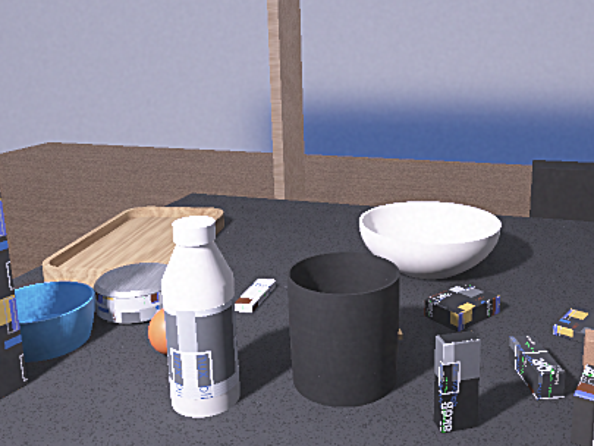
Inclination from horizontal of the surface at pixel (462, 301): 1 deg
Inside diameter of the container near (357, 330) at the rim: 85 mm
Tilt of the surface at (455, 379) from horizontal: 90 deg
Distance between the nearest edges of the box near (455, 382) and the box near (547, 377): 59 mm
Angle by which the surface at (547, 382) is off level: 89 deg
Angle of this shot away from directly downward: 72 deg
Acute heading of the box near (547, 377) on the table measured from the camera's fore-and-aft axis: 1 deg
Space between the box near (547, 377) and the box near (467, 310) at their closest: 60 mm
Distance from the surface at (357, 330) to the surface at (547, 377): 151 mm
